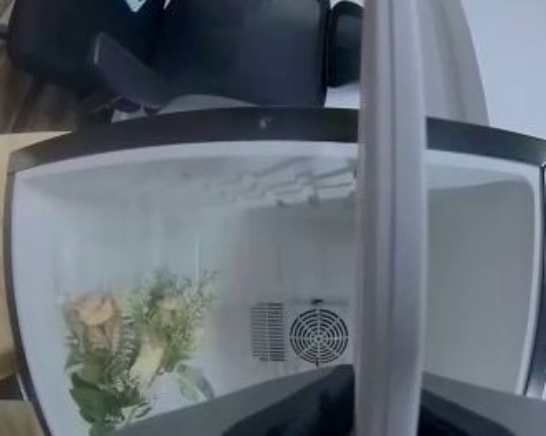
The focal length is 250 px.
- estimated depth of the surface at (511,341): 10 centimeters
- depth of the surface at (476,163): 11 centimeters
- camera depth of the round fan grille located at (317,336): 31 centimeters
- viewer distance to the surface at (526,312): 10 centimeters
